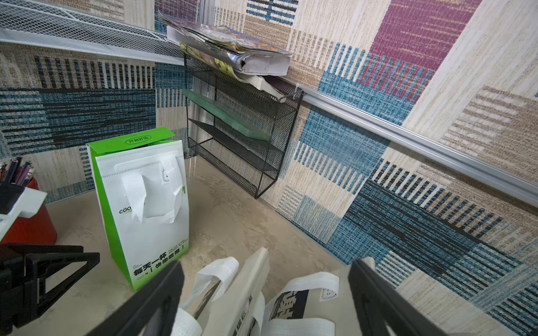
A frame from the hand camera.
Teleop check — nudging the hand 300 millimetres forward, would it still be short of the white handle @ (x=131, y=179)?
A: Yes B: No
Answer: B
how much left or right till im lined up with the white handle @ (x=131, y=179)
A: 205 millimetres to the right B: 205 millimetres to the left
Answer: B
